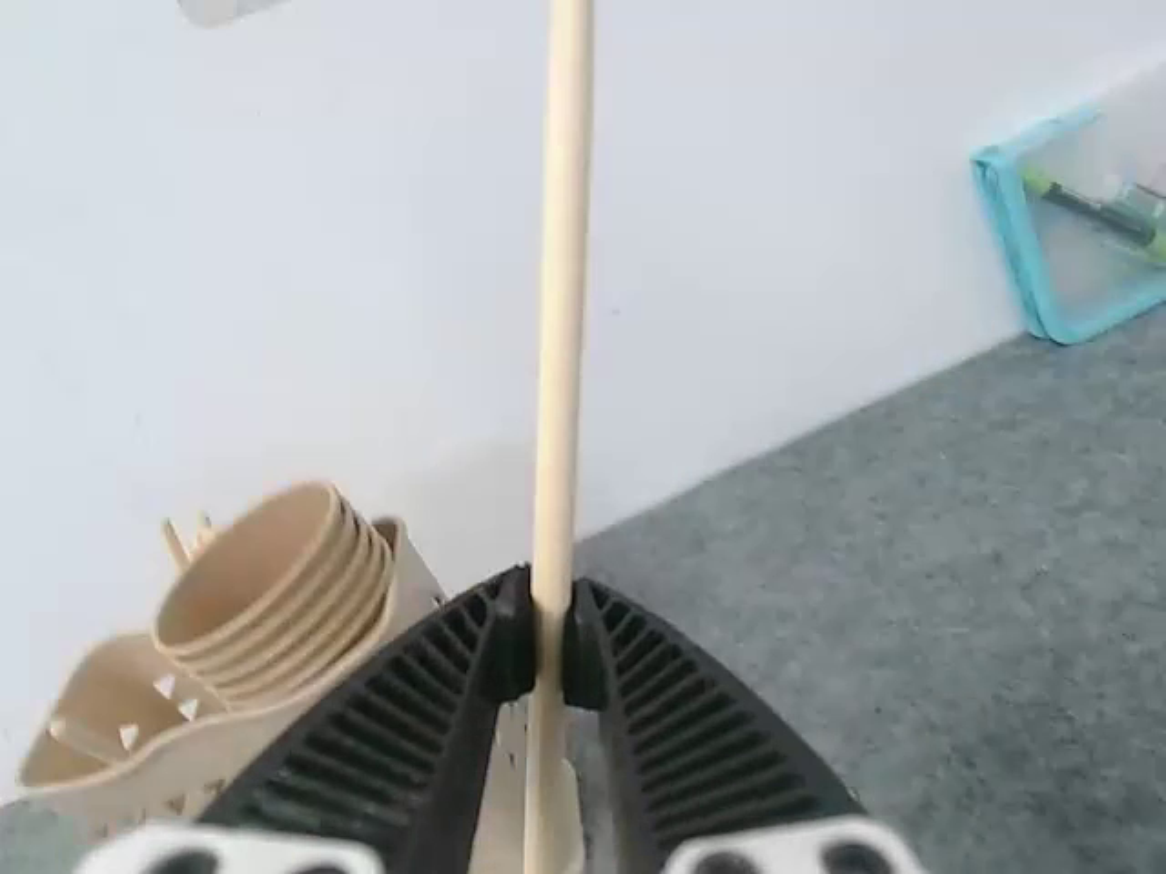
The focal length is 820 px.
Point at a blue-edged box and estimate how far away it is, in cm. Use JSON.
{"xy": [1075, 219], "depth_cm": 44.8}
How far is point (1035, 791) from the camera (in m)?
0.288
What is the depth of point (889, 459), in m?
0.443
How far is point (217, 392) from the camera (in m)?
0.442
